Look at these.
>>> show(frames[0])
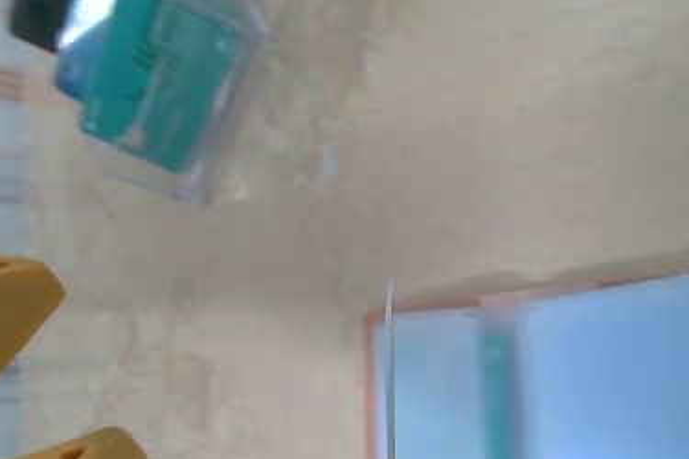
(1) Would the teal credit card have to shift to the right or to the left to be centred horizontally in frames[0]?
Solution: right
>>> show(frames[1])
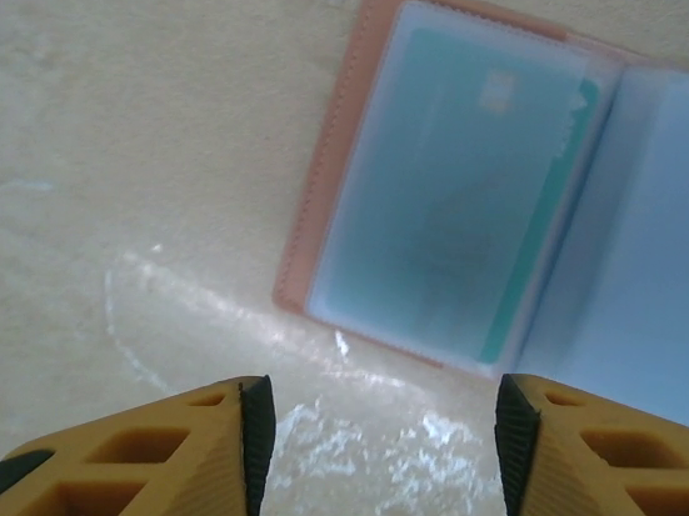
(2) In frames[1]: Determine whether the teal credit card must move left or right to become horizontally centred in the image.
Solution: left
